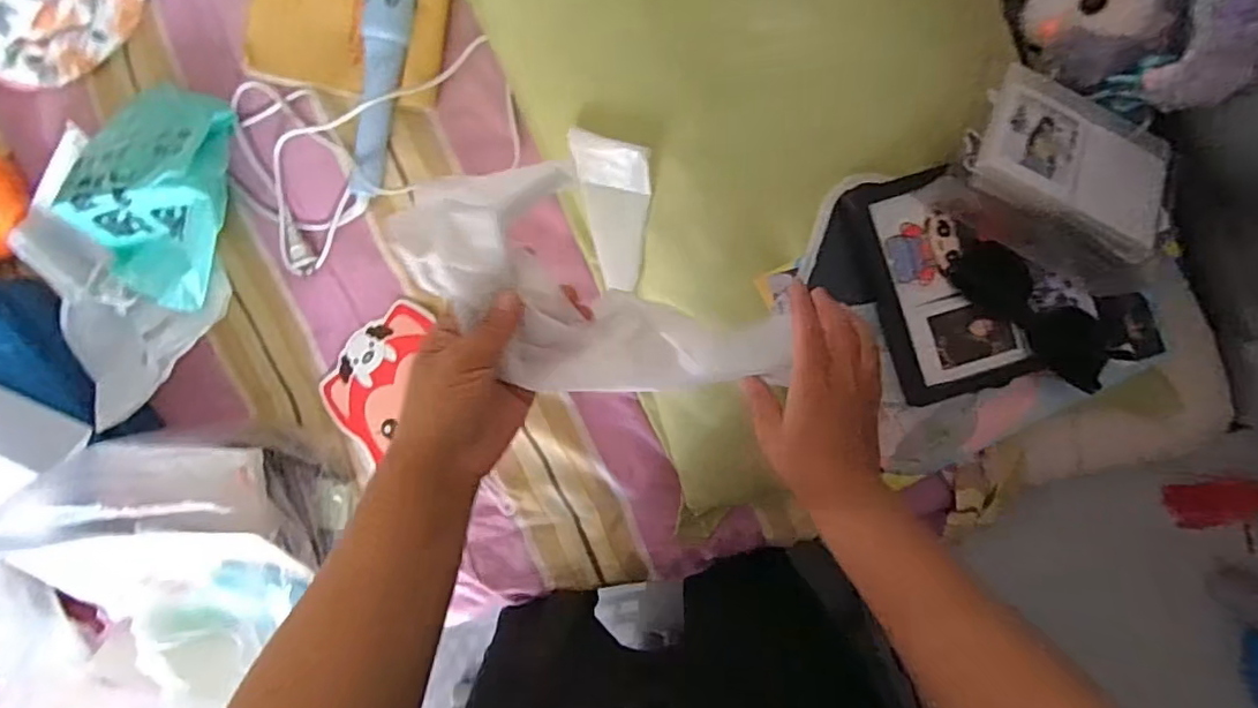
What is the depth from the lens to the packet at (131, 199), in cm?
65.1
